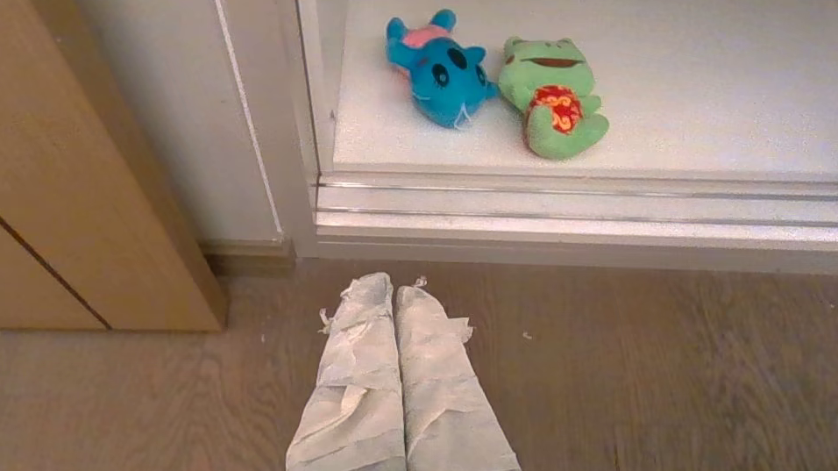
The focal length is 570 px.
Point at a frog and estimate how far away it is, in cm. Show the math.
Position in the image: (545, 82)
Opposite edges: (524, 39), (582, 150)
Span in pixels = sqrt((582 - 524)^2 + (150 - 39)^2) = 125 px
Physical span: about 17.8 cm
Depth = focal length * physical span / span in pixels = 570 * 17.8 / 125 = 81.2 cm
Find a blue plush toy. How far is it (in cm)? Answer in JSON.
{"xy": [451, 88], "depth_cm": 76.9}
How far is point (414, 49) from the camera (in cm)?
80.7
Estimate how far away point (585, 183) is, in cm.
79.1
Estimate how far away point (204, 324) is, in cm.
76.6
